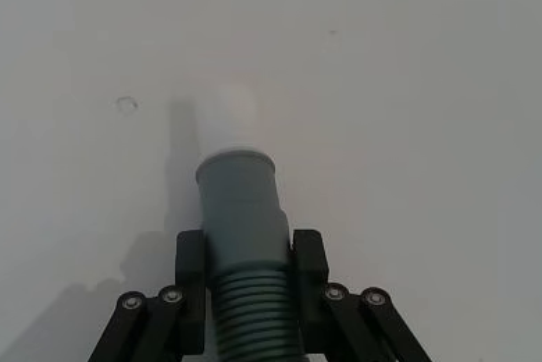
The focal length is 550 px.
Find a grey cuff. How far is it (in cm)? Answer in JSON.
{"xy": [239, 194], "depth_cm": 16.4}
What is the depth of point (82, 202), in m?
0.166
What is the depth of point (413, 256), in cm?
18.3
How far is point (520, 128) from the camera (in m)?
0.219
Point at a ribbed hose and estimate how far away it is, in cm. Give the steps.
Pixel: (245, 312)
Endpoints: (209, 264), (289, 254)
Apparent size = sqrt((289 - 209)^2 + (264 - 254)^2) = 81 px
Actual size ≈ 2.3 cm
Depth = focal length * actual size / apparent size = 550 * 2.3 / 81 = 15.6 cm
